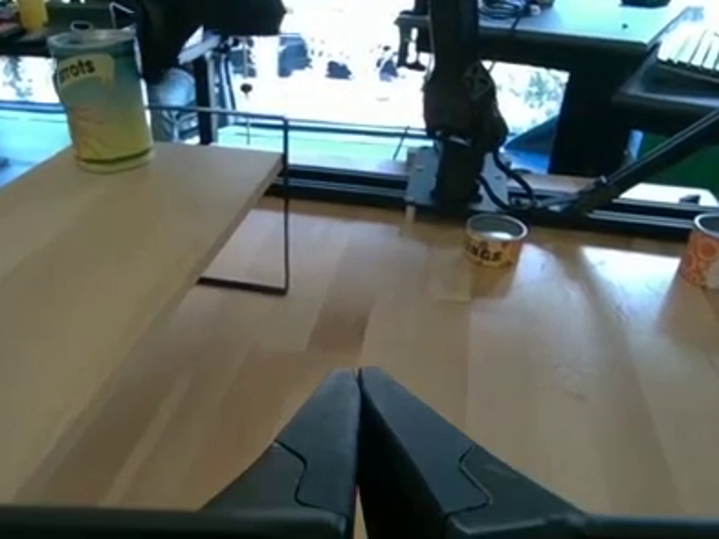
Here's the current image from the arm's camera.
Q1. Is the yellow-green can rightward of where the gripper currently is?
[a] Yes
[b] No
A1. [b]

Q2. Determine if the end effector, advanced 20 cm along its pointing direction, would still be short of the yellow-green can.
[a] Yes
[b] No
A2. [a]

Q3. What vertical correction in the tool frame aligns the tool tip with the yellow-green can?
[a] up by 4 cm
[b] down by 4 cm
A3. [a]

